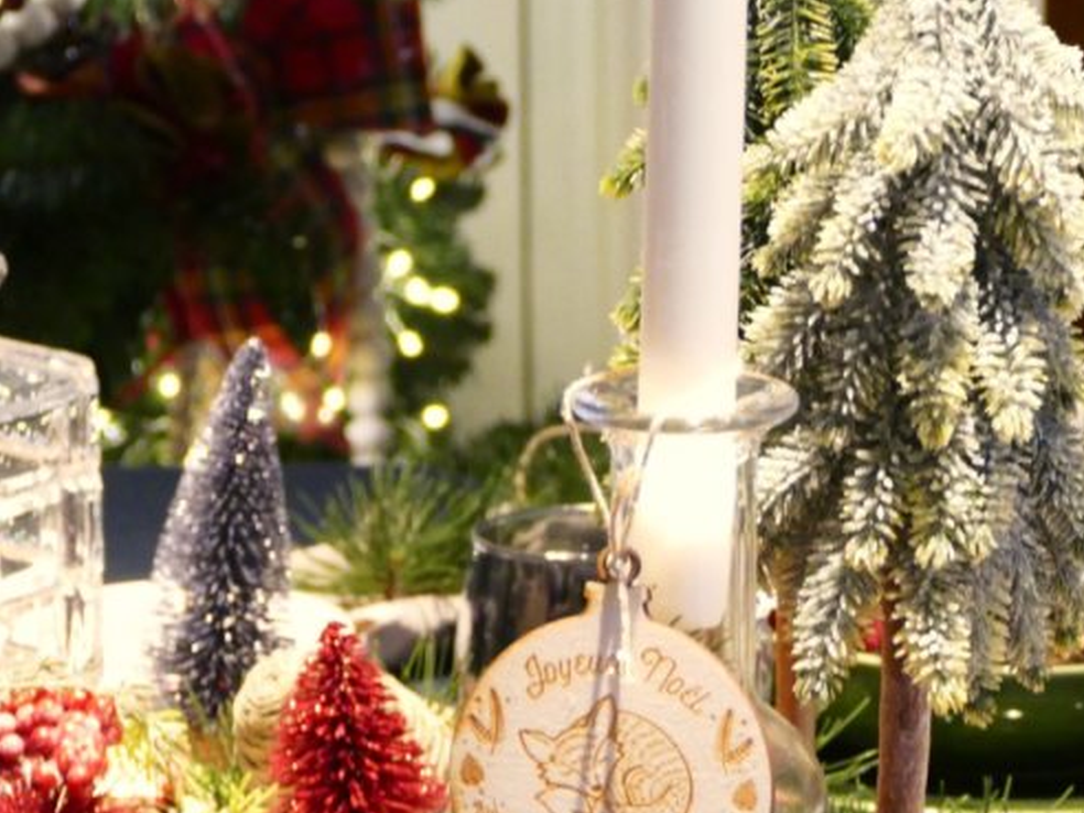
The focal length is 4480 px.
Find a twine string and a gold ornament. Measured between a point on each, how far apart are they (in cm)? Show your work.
Twine string: at (615, 525), depth ≈ 102.7 cm
Gold ornament: at (609, 778), depth ≈ 102.4 cm
Gap in the image plane ≈ 5.8 cm
Depth gap = 102.7 − 102.4 = 0.3 cm
Total distance = √(gap in the image plane² + depth gap²) = √(5.8² + 0.3²) = 5.8 cm
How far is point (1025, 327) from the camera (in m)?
1.087
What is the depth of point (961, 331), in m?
1.076
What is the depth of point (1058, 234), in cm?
108.0
